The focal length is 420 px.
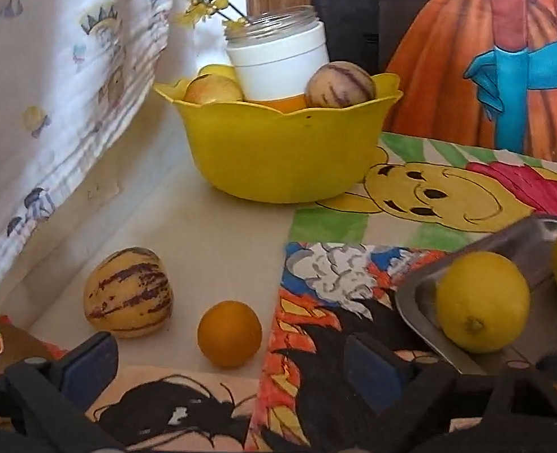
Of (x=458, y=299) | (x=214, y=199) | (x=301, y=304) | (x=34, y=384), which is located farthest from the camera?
(x=214, y=199)

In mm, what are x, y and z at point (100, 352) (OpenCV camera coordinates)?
(-55, 39, 118)

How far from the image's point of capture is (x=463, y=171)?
0.433m

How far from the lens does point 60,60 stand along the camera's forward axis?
0.669ft

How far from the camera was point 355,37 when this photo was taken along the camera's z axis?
0.647 meters

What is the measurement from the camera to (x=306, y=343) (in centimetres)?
22.2

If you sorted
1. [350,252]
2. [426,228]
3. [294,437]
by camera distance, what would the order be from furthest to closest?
[426,228], [350,252], [294,437]

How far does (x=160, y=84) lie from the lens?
35.0 cm

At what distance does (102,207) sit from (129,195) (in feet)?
0.129

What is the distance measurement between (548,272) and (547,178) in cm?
22.3

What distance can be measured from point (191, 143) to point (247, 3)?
221mm

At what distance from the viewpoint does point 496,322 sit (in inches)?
7.29

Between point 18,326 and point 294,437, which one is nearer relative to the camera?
point 294,437

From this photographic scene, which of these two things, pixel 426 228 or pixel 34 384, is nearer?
pixel 34 384

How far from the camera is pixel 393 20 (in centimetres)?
62.3

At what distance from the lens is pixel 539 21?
1.901 feet

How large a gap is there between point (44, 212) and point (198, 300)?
0.107 m

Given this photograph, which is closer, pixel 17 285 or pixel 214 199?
pixel 17 285

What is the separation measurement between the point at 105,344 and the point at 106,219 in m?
0.210

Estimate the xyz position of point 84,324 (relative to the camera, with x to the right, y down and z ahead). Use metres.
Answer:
(-0.115, 0.059, 0.227)

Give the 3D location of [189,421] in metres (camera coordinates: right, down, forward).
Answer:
(-0.039, 0.090, 0.176)

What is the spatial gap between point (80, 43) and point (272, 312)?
199 mm

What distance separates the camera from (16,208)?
18.4 cm
